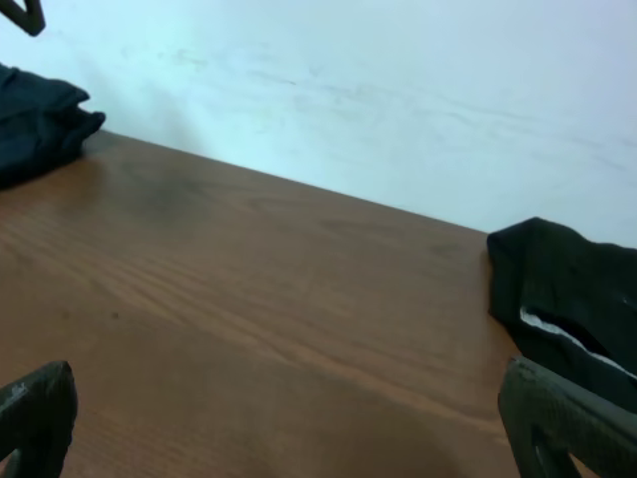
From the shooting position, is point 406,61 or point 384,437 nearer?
point 384,437

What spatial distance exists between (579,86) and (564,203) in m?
0.140

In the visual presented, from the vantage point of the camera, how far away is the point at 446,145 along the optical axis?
571 millimetres

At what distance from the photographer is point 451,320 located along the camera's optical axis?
420 millimetres

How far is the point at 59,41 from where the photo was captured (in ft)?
2.169

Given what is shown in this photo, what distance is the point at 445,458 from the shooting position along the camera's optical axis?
288 mm

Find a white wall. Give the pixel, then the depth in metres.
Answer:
(396, 92), 0.559 metres

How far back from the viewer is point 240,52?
590 millimetres

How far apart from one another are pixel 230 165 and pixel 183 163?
7.1cm

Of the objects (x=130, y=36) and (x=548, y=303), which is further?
(x=130, y=36)

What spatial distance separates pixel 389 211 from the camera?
61.2cm

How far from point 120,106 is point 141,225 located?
319mm

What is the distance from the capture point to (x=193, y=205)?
20.88 inches

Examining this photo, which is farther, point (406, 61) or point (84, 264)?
point (406, 61)

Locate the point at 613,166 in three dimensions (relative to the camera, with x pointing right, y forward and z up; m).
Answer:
(0.344, 0.529, 0.085)

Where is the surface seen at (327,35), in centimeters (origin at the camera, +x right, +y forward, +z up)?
(1.0, 55.0, 26.1)

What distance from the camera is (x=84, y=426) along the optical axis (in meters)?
0.255

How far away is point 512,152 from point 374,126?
174 millimetres
